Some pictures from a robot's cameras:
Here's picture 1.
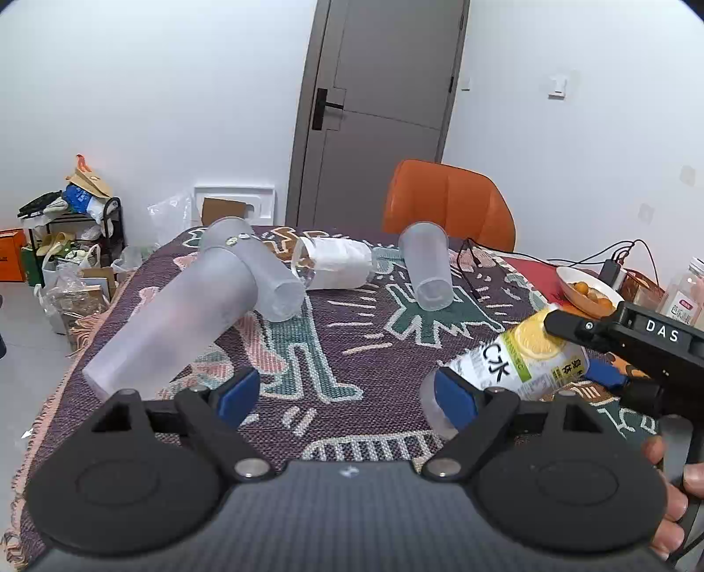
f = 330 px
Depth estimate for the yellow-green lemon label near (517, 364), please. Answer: 0.19 metres
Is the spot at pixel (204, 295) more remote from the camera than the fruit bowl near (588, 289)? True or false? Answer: False
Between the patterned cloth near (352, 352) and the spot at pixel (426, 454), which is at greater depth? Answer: The patterned cloth near (352, 352)
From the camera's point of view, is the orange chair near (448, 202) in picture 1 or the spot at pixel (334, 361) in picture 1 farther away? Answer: The orange chair near (448, 202) in picture 1
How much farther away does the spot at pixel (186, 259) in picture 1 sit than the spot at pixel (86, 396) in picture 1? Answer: 0.24 metres
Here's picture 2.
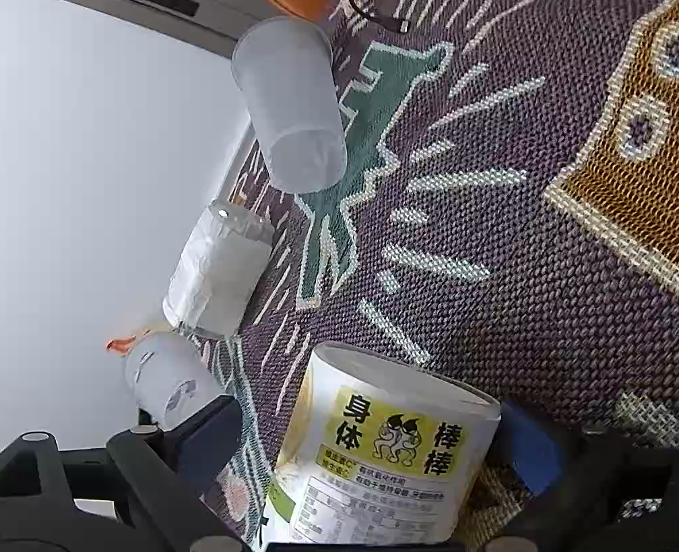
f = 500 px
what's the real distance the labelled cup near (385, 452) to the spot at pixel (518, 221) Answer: 0.10 metres
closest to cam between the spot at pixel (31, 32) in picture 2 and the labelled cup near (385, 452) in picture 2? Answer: The labelled cup near (385, 452) in picture 2
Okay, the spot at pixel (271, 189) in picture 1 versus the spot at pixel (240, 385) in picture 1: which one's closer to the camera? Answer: The spot at pixel (240, 385) in picture 1
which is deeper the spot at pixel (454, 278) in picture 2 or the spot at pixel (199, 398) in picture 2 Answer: The spot at pixel (199, 398) in picture 2
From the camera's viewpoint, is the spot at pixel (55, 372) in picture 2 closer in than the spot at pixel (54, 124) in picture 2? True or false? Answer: False
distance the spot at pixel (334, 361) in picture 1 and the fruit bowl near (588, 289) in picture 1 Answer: 0.59 metres
